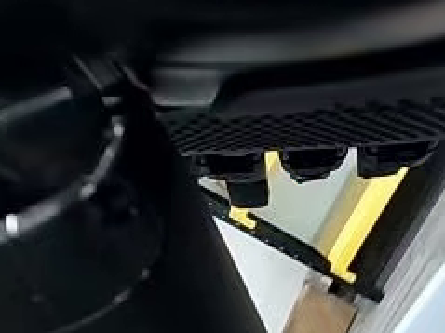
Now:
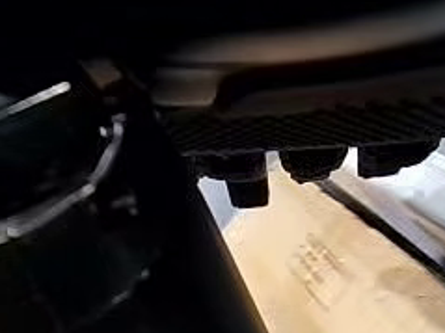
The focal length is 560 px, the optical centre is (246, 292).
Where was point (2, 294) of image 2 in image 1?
on the gripper
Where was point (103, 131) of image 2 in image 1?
on the gripper
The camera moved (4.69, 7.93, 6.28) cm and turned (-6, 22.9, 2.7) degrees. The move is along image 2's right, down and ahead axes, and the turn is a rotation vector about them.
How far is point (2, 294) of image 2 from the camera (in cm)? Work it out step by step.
In image 1: it moves with the camera, so can't triangulate
Estimated depth ≈ 6.1 cm
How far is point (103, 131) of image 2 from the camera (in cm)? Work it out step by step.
In image 1: it moves with the camera, so can't triangulate
Estimated depth ≈ 6.0 cm
